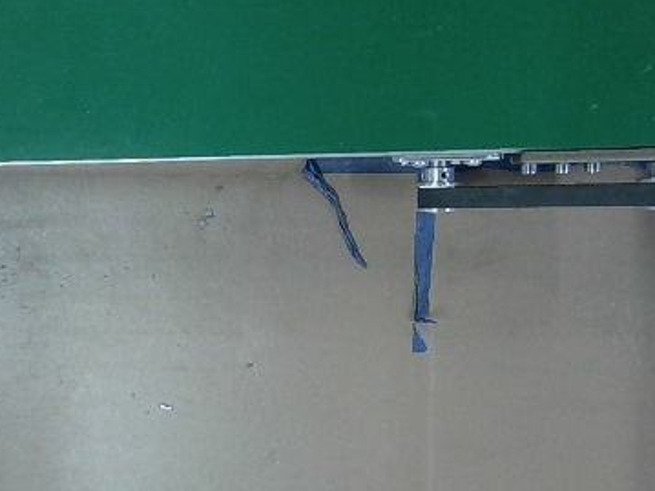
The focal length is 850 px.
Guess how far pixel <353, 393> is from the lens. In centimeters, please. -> 46 cm
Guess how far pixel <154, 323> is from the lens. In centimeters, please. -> 46 cm
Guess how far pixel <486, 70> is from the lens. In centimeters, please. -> 38 cm
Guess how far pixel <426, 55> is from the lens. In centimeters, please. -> 38 cm
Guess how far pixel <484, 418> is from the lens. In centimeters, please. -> 46 cm
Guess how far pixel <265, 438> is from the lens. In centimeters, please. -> 47 cm
